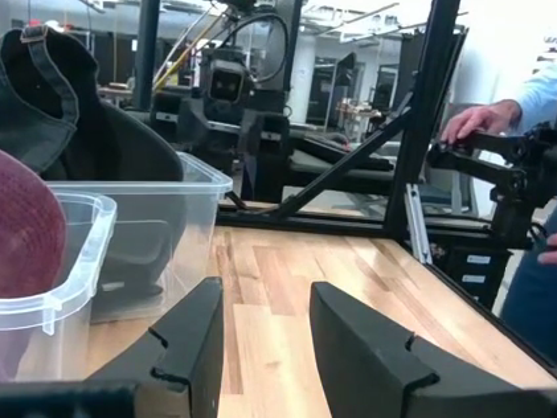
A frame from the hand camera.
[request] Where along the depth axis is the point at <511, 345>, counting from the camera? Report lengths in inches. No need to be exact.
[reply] 18 inches
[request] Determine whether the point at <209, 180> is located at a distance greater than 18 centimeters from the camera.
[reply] yes
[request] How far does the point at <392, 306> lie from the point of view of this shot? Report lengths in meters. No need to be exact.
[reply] 0.50 meters
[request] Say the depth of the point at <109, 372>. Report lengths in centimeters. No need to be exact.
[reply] 6 centimeters
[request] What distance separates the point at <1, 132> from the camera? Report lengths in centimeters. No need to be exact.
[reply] 33 centimeters
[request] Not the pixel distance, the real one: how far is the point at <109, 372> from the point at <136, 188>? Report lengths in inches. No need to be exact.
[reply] 12 inches
